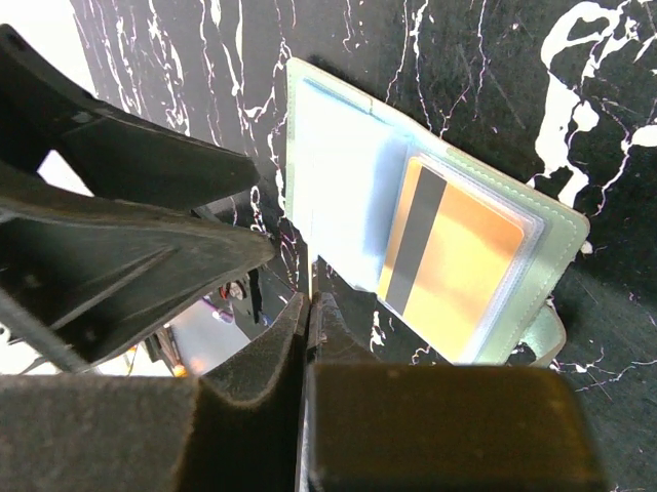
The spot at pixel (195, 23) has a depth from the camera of 0.30 metres.
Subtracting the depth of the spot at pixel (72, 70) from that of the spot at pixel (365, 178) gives -0.36 metres.
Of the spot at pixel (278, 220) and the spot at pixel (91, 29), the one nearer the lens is the spot at pixel (278, 220).
